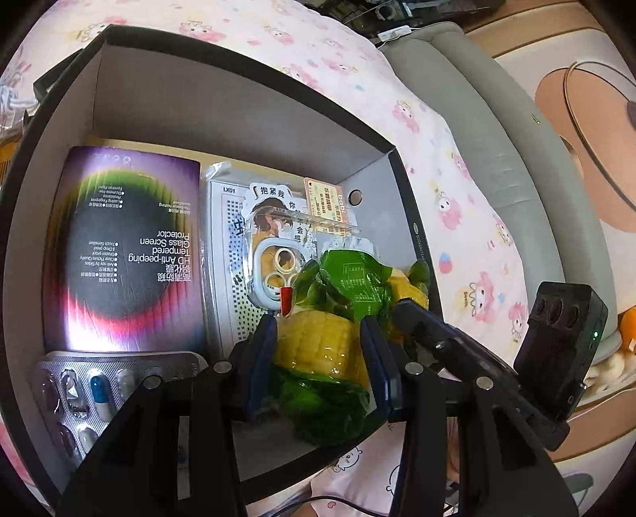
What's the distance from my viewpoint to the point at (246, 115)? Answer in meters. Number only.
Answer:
0.167
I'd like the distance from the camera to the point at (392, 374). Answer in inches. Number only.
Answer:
3.0
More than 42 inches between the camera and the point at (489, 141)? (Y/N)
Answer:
N
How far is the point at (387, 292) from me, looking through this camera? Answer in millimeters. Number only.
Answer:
193
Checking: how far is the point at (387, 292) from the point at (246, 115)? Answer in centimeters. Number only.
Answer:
18.5
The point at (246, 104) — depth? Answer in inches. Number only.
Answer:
6.2
